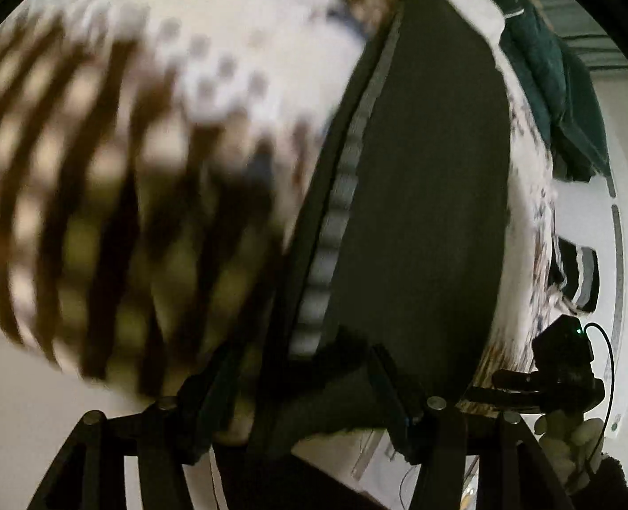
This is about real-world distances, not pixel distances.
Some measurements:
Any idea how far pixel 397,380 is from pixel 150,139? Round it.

The distance is about 14 centimetres.

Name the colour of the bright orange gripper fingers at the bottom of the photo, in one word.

Black

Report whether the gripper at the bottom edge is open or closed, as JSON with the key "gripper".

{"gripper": "open"}

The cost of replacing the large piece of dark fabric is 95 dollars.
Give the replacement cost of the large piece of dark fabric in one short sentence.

Replacing it costs 95 dollars.

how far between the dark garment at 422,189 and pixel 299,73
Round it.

Looks like 11 centimetres.

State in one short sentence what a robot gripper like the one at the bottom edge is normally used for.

It is normally used to grasp and hold objects.

